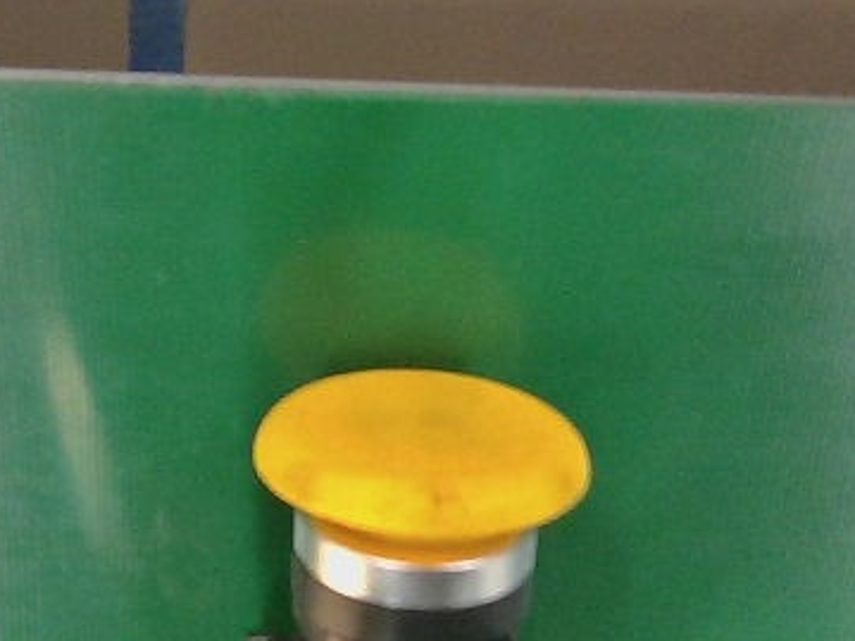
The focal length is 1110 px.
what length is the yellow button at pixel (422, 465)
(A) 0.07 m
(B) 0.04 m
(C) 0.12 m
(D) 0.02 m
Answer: (B) 0.04 m
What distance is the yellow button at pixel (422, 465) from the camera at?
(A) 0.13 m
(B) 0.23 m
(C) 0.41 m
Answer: (A) 0.13 m
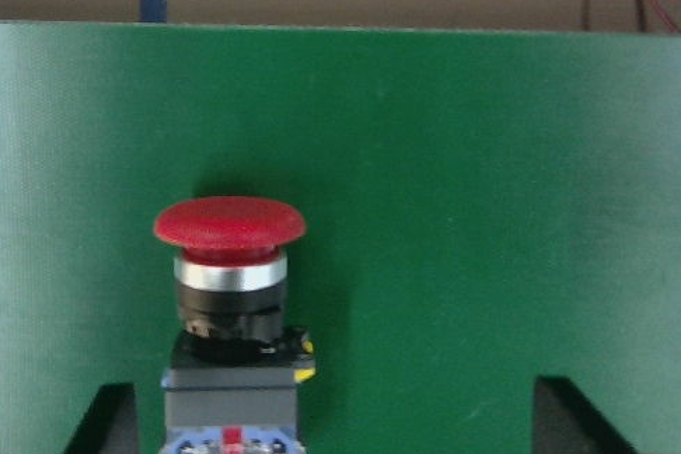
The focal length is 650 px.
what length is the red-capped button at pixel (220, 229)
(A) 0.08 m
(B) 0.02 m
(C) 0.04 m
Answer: (C) 0.04 m
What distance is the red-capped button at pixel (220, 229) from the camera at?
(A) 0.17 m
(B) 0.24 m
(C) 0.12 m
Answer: (A) 0.17 m
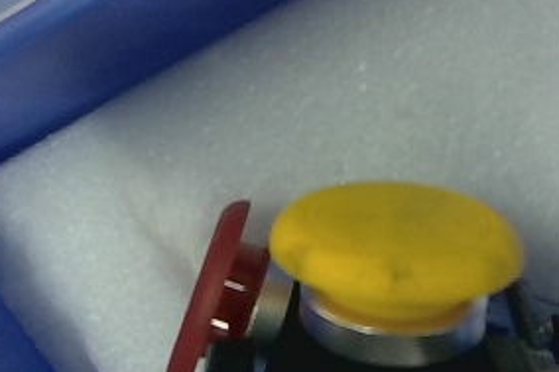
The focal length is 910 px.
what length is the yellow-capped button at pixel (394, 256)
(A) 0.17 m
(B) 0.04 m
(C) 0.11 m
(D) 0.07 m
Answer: (B) 0.04 m
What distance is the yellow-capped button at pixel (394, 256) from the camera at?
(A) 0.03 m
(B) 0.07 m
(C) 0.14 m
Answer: (C) 0.14 m
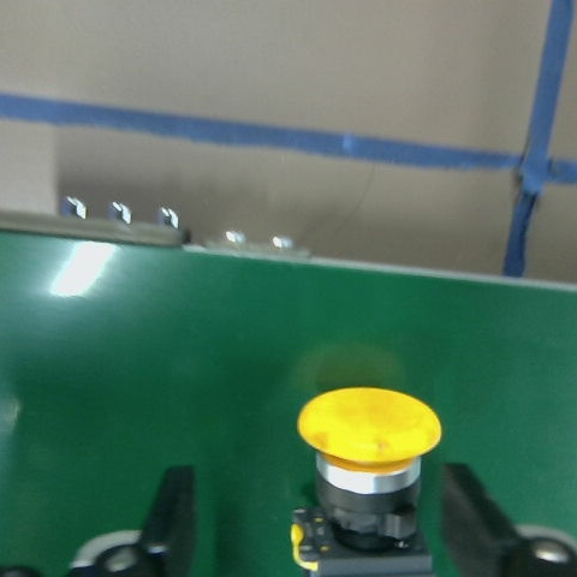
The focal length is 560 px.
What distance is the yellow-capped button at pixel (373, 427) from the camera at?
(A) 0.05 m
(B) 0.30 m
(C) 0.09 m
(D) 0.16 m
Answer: (D) 0.16 m
